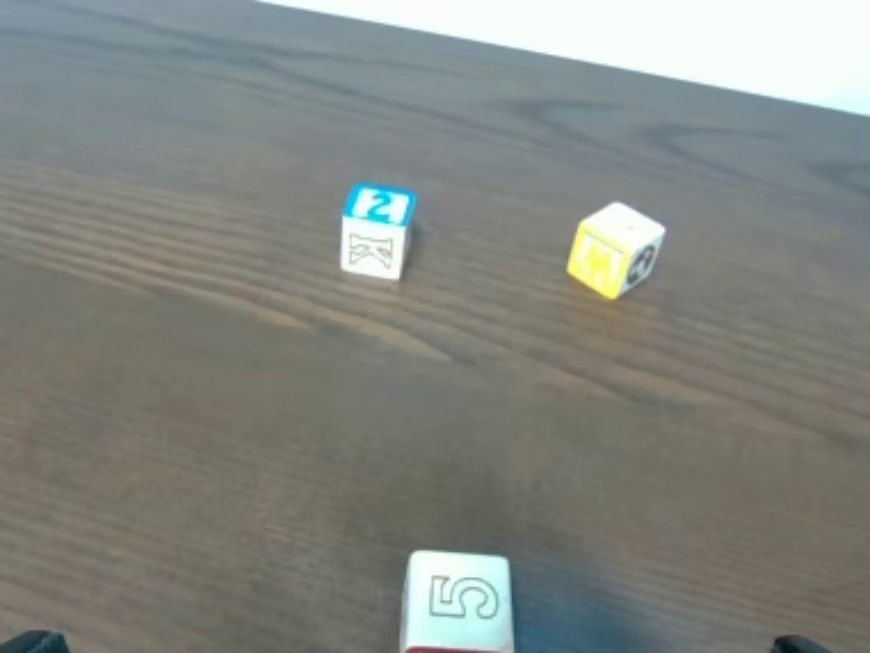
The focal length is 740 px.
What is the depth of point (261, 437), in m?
0.28
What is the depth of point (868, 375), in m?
0.34
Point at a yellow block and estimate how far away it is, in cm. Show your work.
Pixel: (599, 261)
Edge pixels: (574, 246), (621, 278)
Size in the image = √((621 − 574)² + (278 − 246)²) = 57 px
Real size ≈ 2.8 cm
Distance from the camera = focal length × real size ÷ size in the image = 740 × 2.8 ÷ 57 = 36.4 cm
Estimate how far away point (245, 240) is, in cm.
36.0
